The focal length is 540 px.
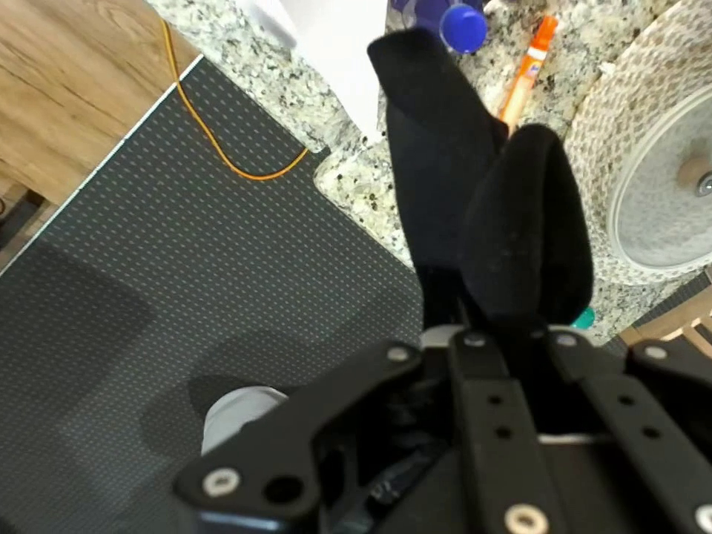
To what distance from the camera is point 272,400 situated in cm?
203.8

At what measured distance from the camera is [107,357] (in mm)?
1810

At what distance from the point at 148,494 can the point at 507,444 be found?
2488 millimetres

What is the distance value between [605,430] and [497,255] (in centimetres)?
5.8

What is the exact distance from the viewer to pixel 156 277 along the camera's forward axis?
1.677 metres

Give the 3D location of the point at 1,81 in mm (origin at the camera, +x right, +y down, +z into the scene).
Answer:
(-802, -422, 1299)

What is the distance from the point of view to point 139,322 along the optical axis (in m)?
1.761

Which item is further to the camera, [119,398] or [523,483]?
[119,398]

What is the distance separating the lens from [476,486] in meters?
0.075

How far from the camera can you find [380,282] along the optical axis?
1.869 meters

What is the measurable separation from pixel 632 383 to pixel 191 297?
5.701 feet

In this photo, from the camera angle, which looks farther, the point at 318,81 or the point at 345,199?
the point at 318,81

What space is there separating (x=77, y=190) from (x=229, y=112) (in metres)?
0.451

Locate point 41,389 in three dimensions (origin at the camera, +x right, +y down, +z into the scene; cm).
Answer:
(-100.9, 39.6, 183.1)

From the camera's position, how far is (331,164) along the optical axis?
0.520 meters

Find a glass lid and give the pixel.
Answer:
(710, 171)

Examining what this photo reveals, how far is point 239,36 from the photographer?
1.750 ft

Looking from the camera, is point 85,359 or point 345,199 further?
point 85,359

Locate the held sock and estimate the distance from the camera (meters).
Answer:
(435,171), 0.157 meters
